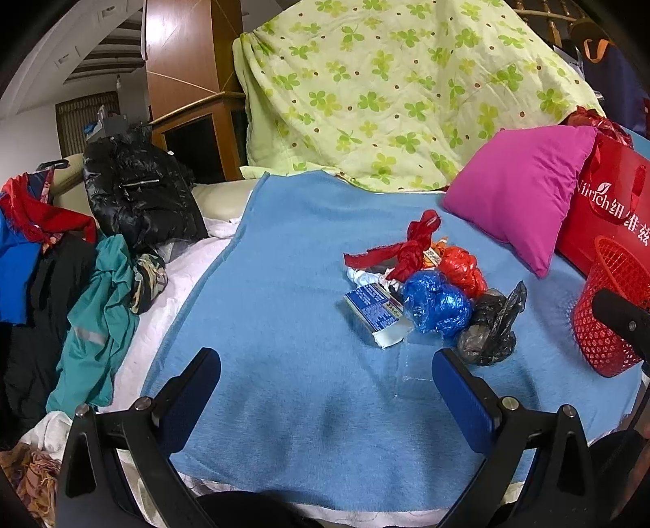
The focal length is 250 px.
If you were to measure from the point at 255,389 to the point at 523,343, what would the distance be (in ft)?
1.177

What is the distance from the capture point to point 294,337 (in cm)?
32.8

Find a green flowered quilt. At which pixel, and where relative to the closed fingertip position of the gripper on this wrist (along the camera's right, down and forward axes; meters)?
(398,81), offset (0.314, -0.856, 0.635)

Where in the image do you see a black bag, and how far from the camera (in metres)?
(490, 329), 0.222 metres

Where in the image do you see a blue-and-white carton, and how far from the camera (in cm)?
[375, 310], 29.8 cm

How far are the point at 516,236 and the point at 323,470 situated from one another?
503 mm

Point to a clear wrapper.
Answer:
(414, 365)

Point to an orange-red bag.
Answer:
(461,267)

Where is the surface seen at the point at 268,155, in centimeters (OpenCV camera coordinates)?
(-24.6, -54.9, 99.8)

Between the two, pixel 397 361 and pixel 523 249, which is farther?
pixel 523 249

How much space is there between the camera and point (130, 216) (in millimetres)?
477

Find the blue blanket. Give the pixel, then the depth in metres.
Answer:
[284, 325], 0.349 metres

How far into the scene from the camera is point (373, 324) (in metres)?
0.286

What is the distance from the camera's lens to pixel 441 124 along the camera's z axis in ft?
2.619

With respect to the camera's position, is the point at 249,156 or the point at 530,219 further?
the point at 249,156

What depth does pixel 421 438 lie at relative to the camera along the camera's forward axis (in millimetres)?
195

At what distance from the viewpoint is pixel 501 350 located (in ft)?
0.730

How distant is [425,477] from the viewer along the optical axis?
162mm

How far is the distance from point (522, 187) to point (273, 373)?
1.812ft

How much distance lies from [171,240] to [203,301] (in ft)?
0.999

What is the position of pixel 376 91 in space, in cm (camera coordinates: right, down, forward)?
(21.9, -77.5, 80.4)

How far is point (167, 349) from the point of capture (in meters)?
0.320

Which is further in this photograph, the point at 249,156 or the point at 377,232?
the point at 249,156
